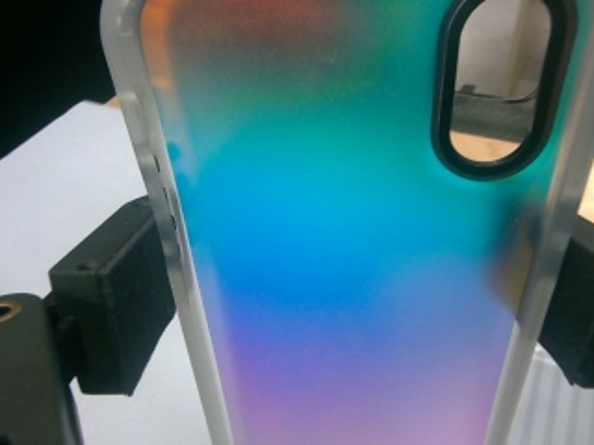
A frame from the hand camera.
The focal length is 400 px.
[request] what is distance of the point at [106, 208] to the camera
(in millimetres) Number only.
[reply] 412
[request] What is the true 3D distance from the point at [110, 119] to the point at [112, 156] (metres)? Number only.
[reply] 0.085
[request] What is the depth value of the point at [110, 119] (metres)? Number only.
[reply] 0.524
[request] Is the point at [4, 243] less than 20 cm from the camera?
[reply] nope
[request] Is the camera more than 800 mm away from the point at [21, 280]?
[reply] nope
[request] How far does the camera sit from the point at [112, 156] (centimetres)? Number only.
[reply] 46.8
